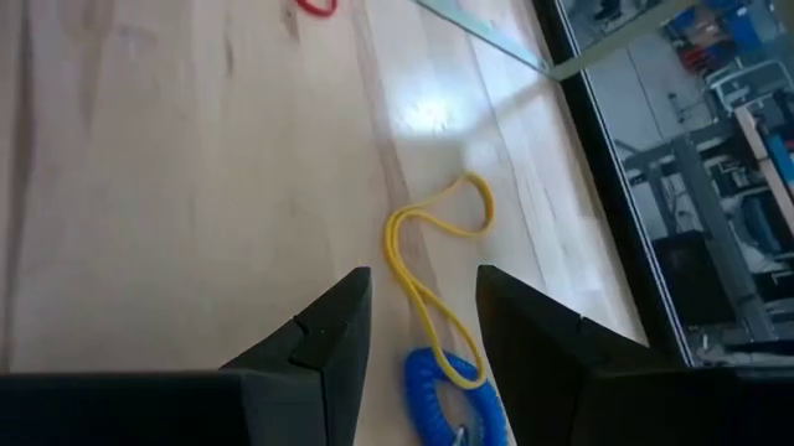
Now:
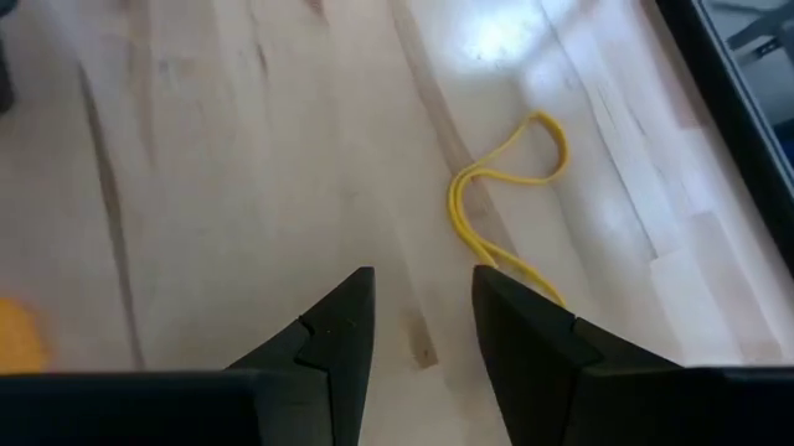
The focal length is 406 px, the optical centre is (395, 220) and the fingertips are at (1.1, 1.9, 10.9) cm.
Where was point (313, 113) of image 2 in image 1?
[270, 121]
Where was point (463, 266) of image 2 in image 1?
[391, 299]
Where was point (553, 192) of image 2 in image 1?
[477, 247]
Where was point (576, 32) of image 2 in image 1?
[510, 121]
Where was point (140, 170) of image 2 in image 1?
[70, 126]
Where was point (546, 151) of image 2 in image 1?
[475, 210]
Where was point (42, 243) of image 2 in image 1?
out of view
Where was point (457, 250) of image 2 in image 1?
[388, 283]
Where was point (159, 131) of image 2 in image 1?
[103, 93]
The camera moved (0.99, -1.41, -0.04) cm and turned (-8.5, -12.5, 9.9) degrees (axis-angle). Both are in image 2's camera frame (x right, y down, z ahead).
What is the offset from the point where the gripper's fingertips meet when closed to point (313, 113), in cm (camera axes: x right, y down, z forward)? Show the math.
Match in image 1: (270, 121)
Lens distortion: small
With the camera's turn undone = (270, 121) rotated by (8.5, 12.5, -9.9) degrees = (339, 77)
Shift in y = 77 − 113 = -36 px
Pixels from centre = 77 − 220 = -143 px
Depth = (focal length × move down − pixels from centre × move ahead) ÷ shift = (406 × (-1.41) − (-143) × (-0.04)) ÷ (-36) = (-572.46 − 5.72) ÷ (-36) = -578.18 ÷ (-36) = 16.1 cm
Right of the camera = (x − centre x) × depth ÷ focal length = (313 − 395) × 16.1 ÷ 406 = -3.3 cm
Down from the camera = (y − centre y) × depth ÷ focal length = (113 − 220) × 16.1 ÷ 406 = -4.2 cm
Offset = (right, down, depth) − fingertips = (-3.3, -4.2, 16.1) − (1.1, 1.9, 10.9) = (-4.4, -6.1, 5.2) cm
Is that point where the fingertips would close? no
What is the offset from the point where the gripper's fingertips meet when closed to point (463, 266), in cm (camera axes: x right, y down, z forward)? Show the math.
Match in image 1: (391, 299)
Lens distortion: small
With the camera's turn undone = (391, 299) rotated by (8.5, 12.5, -9.9) degrees = (489, 231)
Shift in y = 231 − 266 = -35 px
Pixels from centre = 231 − 220 = 11 px
Depth = (focal length × move down − pixels from centre × move ahead) ÷ shift = (406 × (-1.41) − 11 × (-0.04)) ÷ (-35) = (-572.46 − (-0.44)) ÷ (-35) = -572.02 ÷ (-35) = 16.3 cm
Right of the camera = (x − centre x) × depth ÷ focal length = (463 − 395) × 16.3 ÷ 406 = 2.7 cm
Down from the camera = (y − centre y) × depth ÷ focal length = (266 − 220) × 16.3 ÷ 406 = 1.8 cm
Offset = (right, down, depth) − fingertips = (2.7, 1.8, 16.3) − (1.1, 1.9, 10.9) = (1.6, -0.1, 5.4) cm
Is that point where the fingertips would close? no
